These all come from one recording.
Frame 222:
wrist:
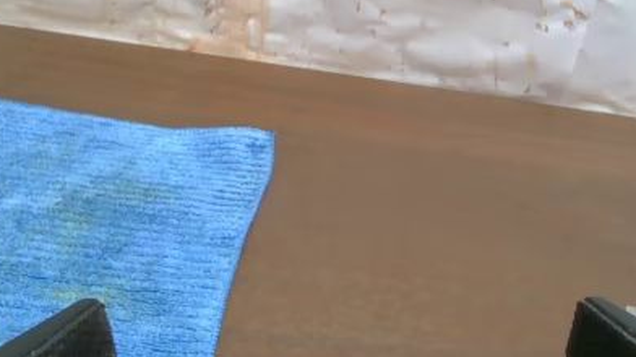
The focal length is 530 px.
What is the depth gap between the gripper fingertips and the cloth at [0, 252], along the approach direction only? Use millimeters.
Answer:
Approx. 161 mm
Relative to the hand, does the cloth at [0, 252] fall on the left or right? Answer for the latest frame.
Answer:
Left
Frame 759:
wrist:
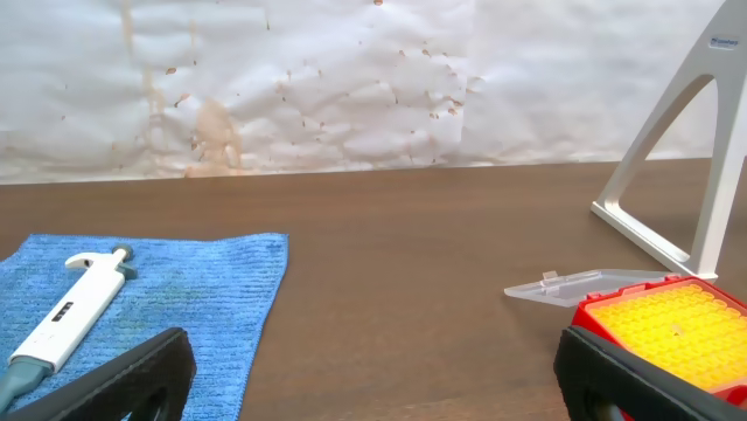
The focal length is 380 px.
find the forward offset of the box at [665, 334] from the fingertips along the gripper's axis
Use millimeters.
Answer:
Approx. 132 mm
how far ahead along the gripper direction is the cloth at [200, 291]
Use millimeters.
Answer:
Approx. 200 mm
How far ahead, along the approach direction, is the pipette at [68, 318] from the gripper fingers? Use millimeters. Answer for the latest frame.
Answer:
Approx. 136 mm
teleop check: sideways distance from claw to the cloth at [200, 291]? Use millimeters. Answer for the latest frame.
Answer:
Left 167 mm
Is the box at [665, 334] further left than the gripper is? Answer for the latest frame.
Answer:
No
